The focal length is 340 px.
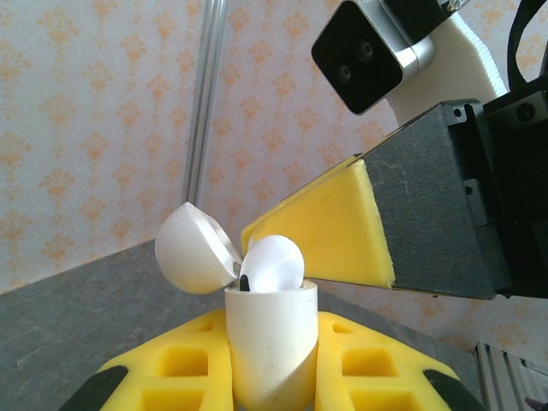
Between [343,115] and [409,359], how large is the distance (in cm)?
68.1

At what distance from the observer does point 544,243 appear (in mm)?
98

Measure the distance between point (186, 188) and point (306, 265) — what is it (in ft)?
2.693

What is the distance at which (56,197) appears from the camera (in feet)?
1.925

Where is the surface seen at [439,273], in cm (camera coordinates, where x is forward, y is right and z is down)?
(9.0, 4.5, 1.8)

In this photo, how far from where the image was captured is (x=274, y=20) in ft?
2.370

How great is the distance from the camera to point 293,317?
0.066 meters

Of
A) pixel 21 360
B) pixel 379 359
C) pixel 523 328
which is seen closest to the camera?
pixel 379 359

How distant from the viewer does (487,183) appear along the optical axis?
0.105 m

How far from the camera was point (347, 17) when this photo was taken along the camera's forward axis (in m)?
0.130

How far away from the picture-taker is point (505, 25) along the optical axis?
556 millimetres

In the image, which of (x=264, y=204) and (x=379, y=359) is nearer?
(x=379, y=359)

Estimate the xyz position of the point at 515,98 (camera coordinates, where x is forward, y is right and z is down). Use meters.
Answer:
(0.107, 0.079, -0.035)

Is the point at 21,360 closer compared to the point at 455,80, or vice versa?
the point at 455,80

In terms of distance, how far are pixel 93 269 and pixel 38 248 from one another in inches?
3.84

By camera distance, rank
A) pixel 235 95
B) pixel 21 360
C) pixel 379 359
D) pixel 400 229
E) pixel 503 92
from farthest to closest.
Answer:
pixel 235 95 → pixel 21 360 → pixel 503 92 → pixel 400 229 → pixel 379 359

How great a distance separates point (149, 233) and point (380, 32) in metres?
0.787

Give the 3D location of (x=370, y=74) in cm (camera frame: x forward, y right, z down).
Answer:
(13.6, 4.1, -5.3)

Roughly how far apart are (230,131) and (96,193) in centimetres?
33.4

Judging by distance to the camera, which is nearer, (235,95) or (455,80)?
(455,80)

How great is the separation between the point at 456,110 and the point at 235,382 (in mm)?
101

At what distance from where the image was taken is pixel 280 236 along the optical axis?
7.9cm

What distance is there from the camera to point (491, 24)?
0.563 metres
